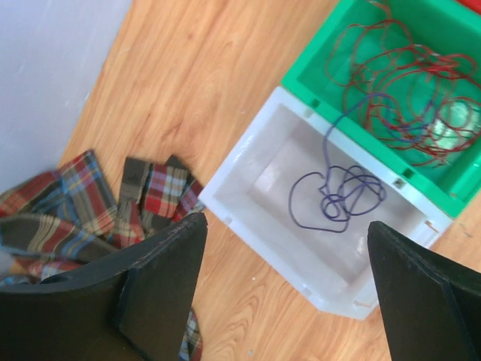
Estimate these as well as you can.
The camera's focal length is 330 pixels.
Q1. A puck slides from the green plastic bin at column 451, row 29 horizontally toward the left border of the image. Will it go over the image's central vertical line?
a) no b) yes
A1. b

Q2. Which border of the image, right or left, is farther from the white plastic bin at column 318, row 259?
a) right b) left
A2. b

